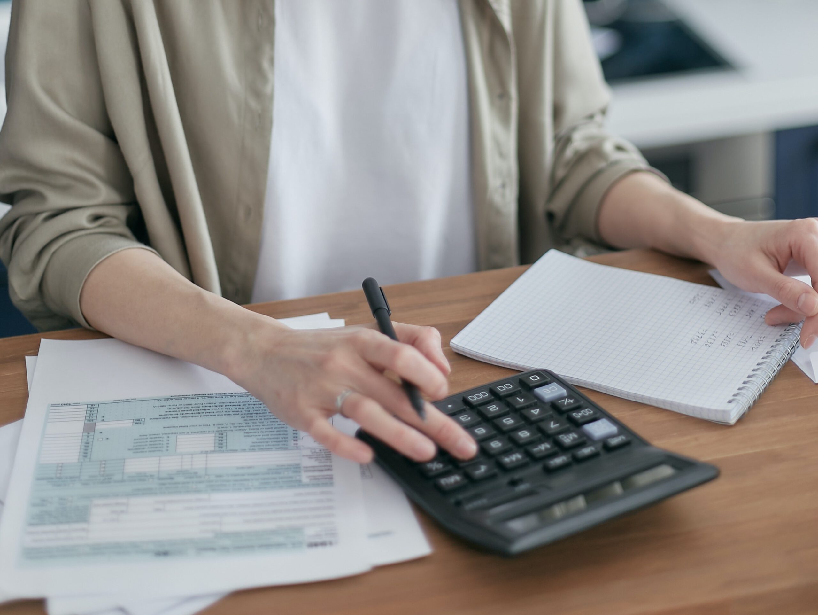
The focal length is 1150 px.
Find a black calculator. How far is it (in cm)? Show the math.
Location: (538, 465)
Endpoints: (381, 465), (713, 465)
Size in the image = 713 - 381 = 332 px
Actual size: about 17.1 cm
Depth = focal length * actual size / size in the image = 1150 * 17.1 / 332 = 59.2 cm
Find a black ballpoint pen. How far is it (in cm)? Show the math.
Location: (389, 331)
Endpoints: (368, 277), (424, 419)
Size in the image = sqrt((424 - 368)^2 + (419 - 277)^2) = 153 px
Actual size: about 9.1 cm
Depth = focal length * actual size / size in the image = 1150 * 9.1 / 153 = 68.4 cm
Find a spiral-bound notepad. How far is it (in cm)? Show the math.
Location: (635, 336)
Endpoints: (482, 312), (784, 361)
Size in the image = sqrt((784 - 482)^2 + (361 - 312)^2) = 306 px
Actual size: about 19.7 cm
Depth = focal length * actual size / size in the image = 1150 * 19.7 / 306 = 74.0 cm
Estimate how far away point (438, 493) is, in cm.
59.1
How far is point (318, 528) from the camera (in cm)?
59.2
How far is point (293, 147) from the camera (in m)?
0.944
